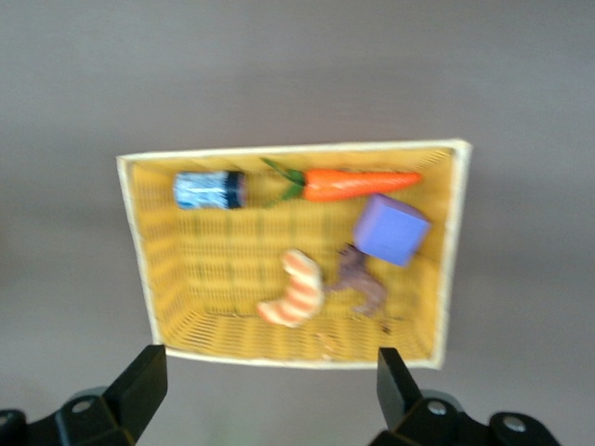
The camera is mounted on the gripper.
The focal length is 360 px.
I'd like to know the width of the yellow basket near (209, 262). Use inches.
15.2 inches
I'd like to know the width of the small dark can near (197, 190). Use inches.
1.7 inches
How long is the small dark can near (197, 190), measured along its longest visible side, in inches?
3.3 inches
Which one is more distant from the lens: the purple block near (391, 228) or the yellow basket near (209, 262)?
the yellow basket
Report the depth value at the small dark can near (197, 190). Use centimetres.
42.8 centimetres
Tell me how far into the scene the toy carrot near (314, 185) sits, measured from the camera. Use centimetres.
42.6 centimetres
